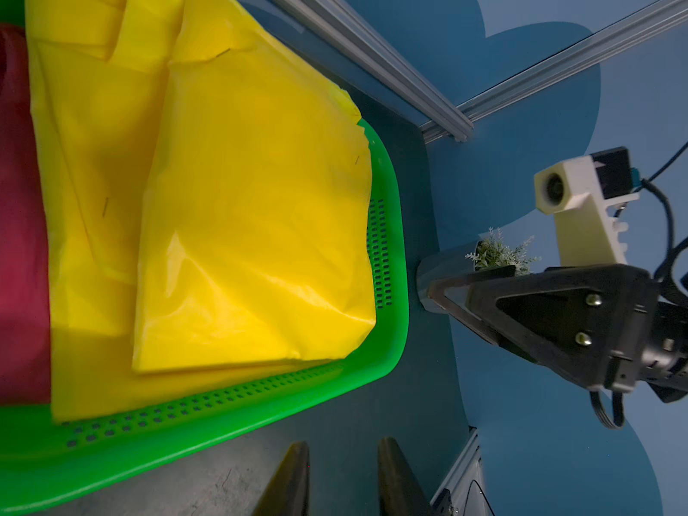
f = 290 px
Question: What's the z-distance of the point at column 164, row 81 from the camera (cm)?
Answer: 18.7

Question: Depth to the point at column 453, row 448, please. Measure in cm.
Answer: 61.0

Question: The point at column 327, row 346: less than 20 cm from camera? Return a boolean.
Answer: False

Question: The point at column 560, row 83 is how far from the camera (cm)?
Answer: 57.5

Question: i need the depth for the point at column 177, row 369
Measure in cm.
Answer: 18.8

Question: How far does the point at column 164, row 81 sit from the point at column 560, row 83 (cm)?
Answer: 70.3

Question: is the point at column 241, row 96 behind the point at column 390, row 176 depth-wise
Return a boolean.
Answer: False

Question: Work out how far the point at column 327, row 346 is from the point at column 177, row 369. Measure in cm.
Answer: 12.1

